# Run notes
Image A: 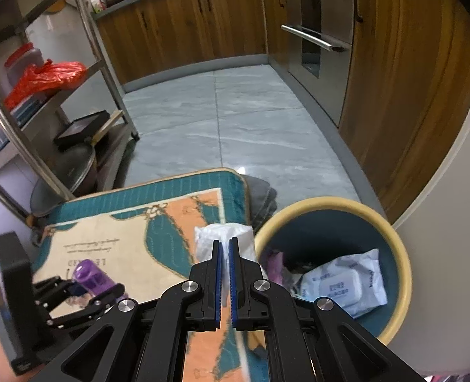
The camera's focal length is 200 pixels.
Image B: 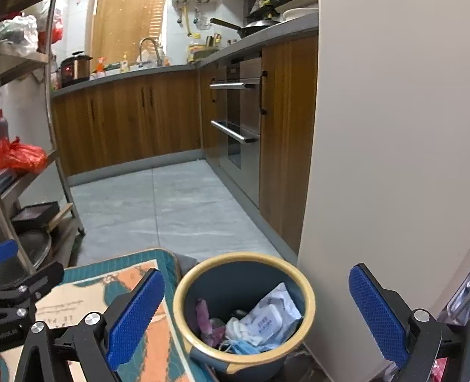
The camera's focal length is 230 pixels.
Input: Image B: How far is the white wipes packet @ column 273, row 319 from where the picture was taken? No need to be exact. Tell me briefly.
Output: It's 43 centimeters away.
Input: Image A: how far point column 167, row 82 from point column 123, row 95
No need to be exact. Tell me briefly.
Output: 42 centimeters or so.
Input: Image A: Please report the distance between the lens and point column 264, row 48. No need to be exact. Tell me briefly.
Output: Maybe 129 centimeters.
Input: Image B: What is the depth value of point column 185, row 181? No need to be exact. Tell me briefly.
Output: Its depth is about 154 centimeters.
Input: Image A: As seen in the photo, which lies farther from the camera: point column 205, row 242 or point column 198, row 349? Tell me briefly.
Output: It would be point column 198, row 349.
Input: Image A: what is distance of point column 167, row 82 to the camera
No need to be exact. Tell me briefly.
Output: Close to 139 centimeters.
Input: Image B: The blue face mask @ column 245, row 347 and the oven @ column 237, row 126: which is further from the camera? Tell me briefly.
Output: Probably the oven.
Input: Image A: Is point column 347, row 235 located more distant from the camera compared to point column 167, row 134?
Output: No.
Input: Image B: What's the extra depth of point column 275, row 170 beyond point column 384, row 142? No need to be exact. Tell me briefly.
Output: It's 52 centimeters farther away.
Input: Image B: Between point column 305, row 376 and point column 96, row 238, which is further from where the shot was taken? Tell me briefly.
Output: I think point column 96, row 238.
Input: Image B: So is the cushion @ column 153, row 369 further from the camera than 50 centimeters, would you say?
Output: No.
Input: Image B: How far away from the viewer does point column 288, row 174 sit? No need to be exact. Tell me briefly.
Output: Maybe 68 centimeters.
